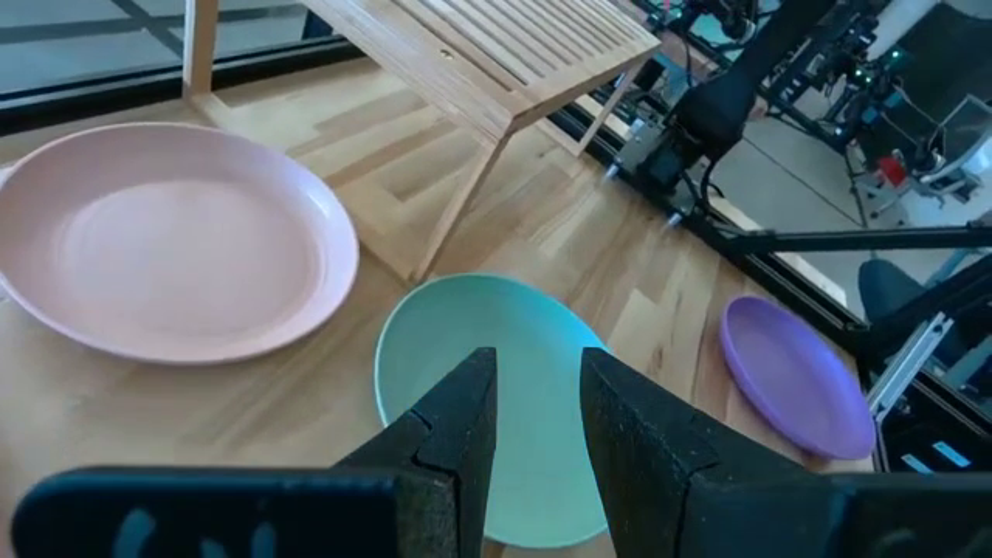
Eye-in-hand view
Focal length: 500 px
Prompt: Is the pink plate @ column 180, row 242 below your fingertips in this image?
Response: No.

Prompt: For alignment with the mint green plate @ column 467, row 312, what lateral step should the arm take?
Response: About 3.6cm left, I think.

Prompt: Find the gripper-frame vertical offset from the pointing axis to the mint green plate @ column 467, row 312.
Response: The gripper's vertical error to the mint green plate @ column 467, row 312, expressed in its own frame, is 9.7cm down.

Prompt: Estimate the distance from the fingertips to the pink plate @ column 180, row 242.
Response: The fingertips are 31.2cm from the pink plate @ column 180, row 242.

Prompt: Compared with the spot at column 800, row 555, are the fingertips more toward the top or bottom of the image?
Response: The fingertips are closer to the top edge than the spot at column 800, row 555.

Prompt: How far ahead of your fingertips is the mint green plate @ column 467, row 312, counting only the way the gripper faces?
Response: Approximately 26.0cm.

